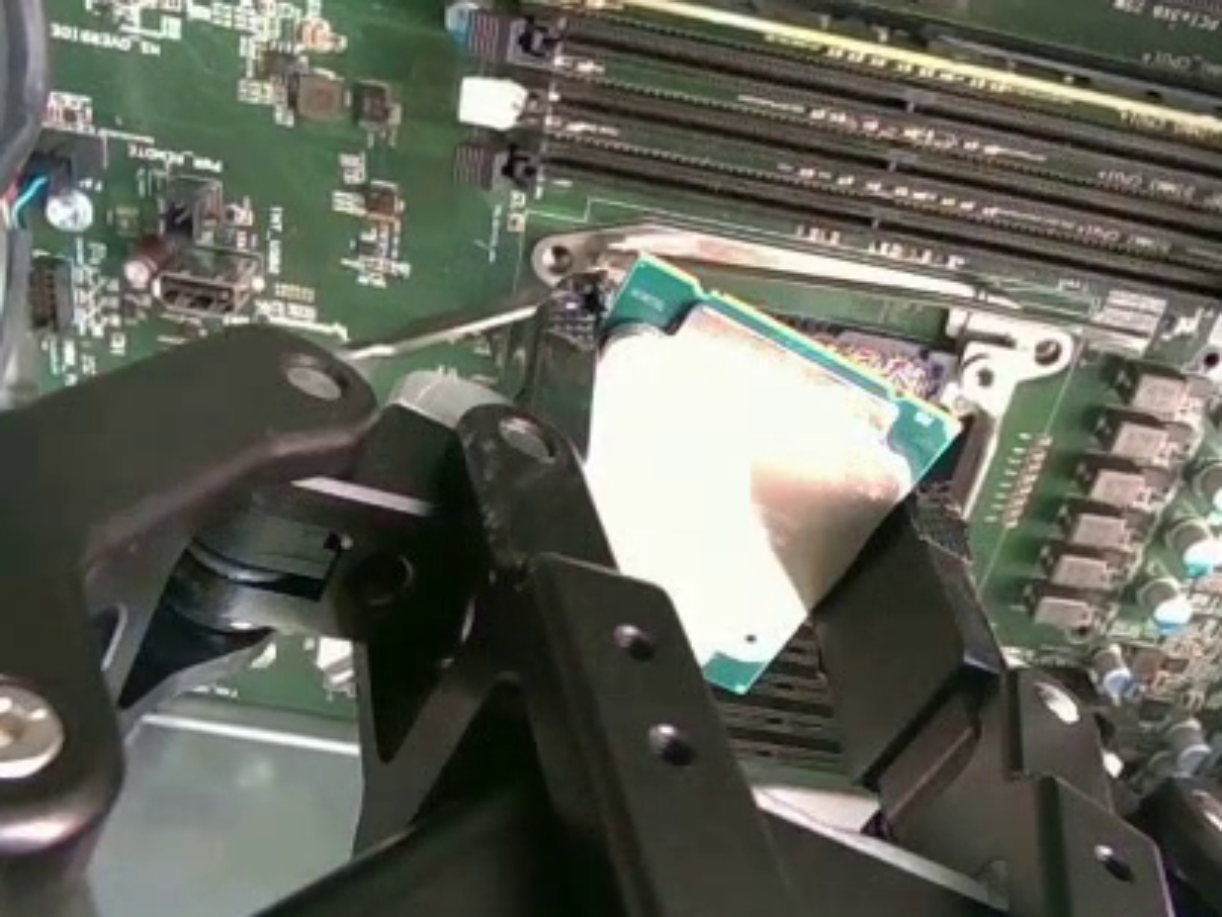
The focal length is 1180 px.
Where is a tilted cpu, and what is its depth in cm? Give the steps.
Pixel: (748, 488)
Opposite edges: (596, 356), (846, 562)
Apparent size = √((846 - 596)² + (562 - 356)²) = 324 px
Physical size ≈ 4.0 cm
Distance from the camera = focal length · physical size / apparent size = 1180 · 4.0 / 324 = 14.6 cm
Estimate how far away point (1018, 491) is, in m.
0.238
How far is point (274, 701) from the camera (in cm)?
27.0
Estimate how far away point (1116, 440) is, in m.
0.226
